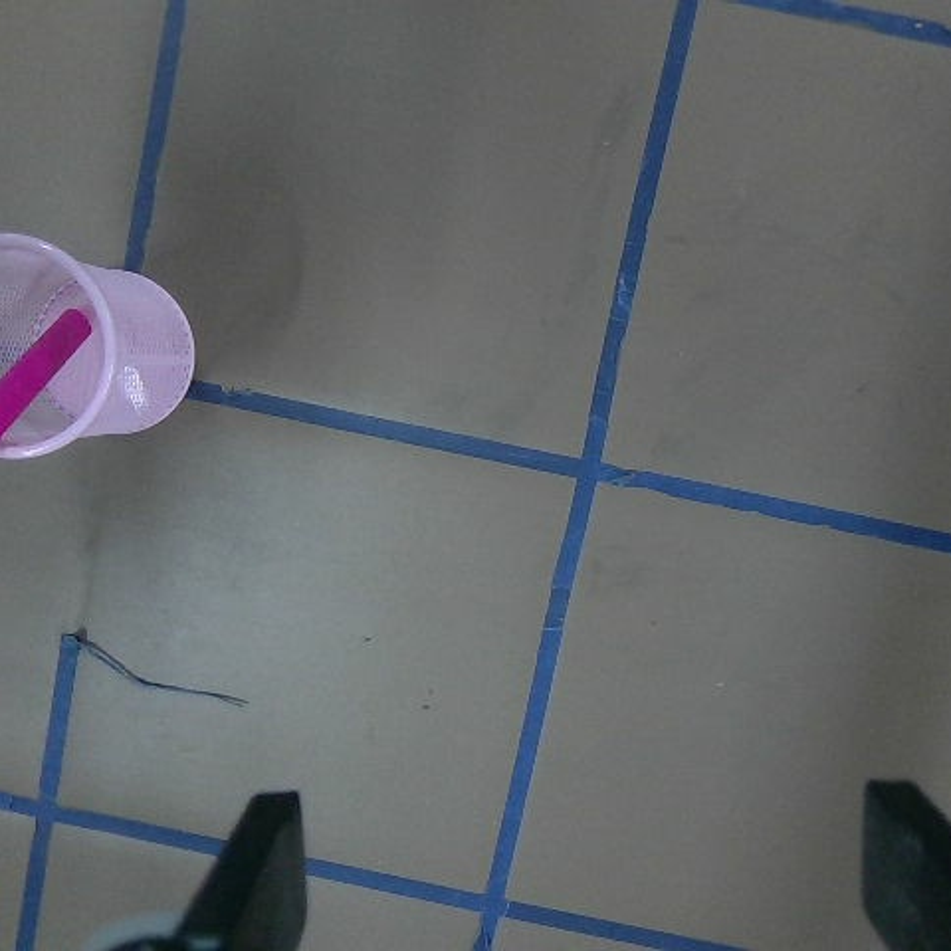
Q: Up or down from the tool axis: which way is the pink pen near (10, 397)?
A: It's up in the gripper's frame.
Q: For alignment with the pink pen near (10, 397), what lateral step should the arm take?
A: Best guess: 0.210 m to the left.
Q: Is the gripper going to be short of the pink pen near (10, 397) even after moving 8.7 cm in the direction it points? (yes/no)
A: Yes
